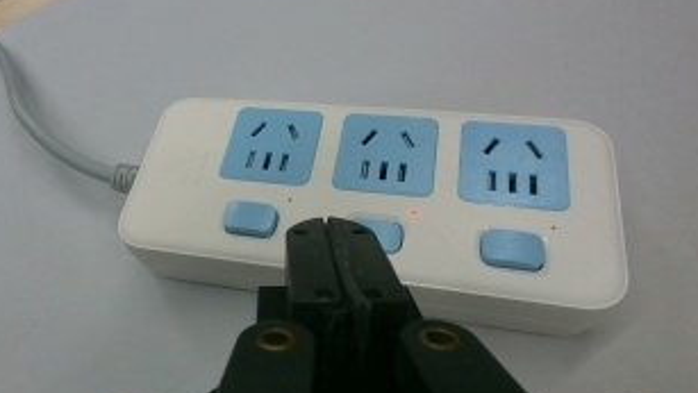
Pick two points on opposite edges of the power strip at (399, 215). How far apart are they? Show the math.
Physical size ≈ 16.4 cm
Endpoints: (130, 197), (622, 231)
Size in pixels = √((622 − 130)² + (231 − 197)²) = 493 px
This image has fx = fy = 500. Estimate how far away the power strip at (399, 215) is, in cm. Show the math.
Depth = focal length × physical size / size in pixels = 500 × 16.4 / 493 = 16.6 cm
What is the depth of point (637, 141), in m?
0.197
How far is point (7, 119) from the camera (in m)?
0.257
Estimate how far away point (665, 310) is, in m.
0.165
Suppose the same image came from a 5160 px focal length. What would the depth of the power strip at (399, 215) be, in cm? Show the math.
Depth = focal length × physical size / size in pixels = 5160 × 16.4 / 493 = 171.7 cm
